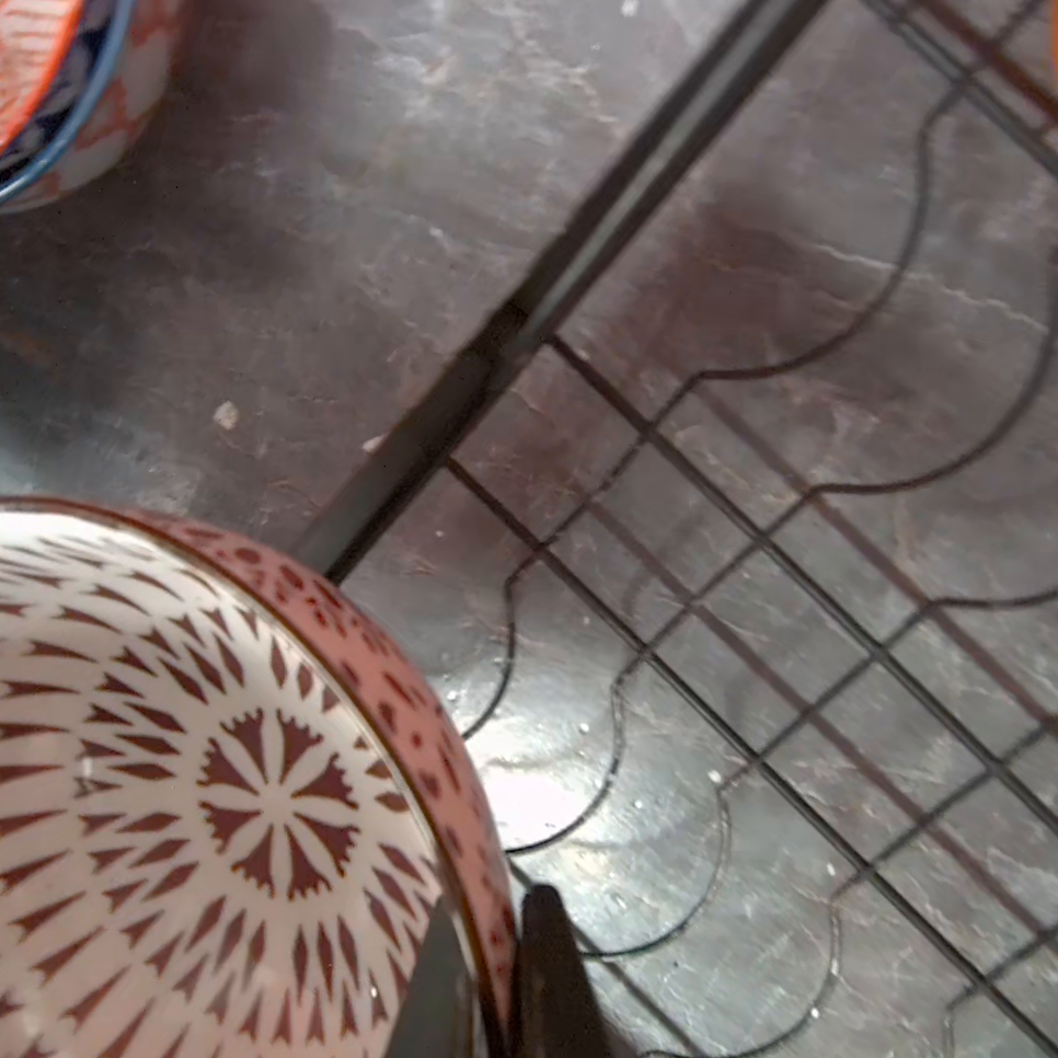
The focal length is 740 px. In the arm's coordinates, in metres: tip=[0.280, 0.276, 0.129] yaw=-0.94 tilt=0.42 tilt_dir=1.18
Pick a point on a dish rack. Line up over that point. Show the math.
Dish rack: at (974, 632)
Spot straight below the gripper: (568, 661)
Error right in the image ~ 0.101 m
Error up in the image ~ 0.013 m
Image right, in the arm's axes = (cos(yaw), sin(yaw)) = (cos(-0.94), sin(-0.94)) = (0.590, -0.808)
Image up, in the arm's axes = (-sin(yaw), cos(yaw)) = (0.808, 0.590)
Move = error right * image right + error up * image up = 0.101 * (0.590, -0.808) + 0.013 * (0.808, 0.590) = (0.070, -0.074) m
Goal = tip + move = (0.280, 0.276) + (0.070, -0.074) = (0.350, 0.202) m
Distance to move = sqrt(0.070**2 + (-0.074)**2) = 0.102 m
Lined up to begin with (within 0.02 m)? 0.102 >= 0.02, so no
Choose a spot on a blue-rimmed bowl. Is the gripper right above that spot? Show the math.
Blue-rimmed bowl: at (47, 135)
Spot straight below the gripper: (568, 661)
Error right in the image ~ -0.102 m
Error up in the image ~ 0.118 m
Image right, in the arm's axes = (cos(yaw), sin(yaw)) = (cos(-0.94), sin(-0.94)) = (0.590, -0.808)
Image up, in the arm's axes = (-sin(yaw), cos(yaw)) = (0.808, 0.590)
Move = error right * image right + error up * image up = -0.102 * (0.590, -0.808) + 0.118 * (0.808, 0.590) = (0.035, 0.152) m
Goal = tip + move = (0.280, 0.276) + (0.035, 0.152) = (0.315, 0.428) m
Distance to move = sqrt(0.035**2 + 0.152**2) = 0.156 m
Lined up (within 0.02 m)? 0.156 >= 0.02, so no
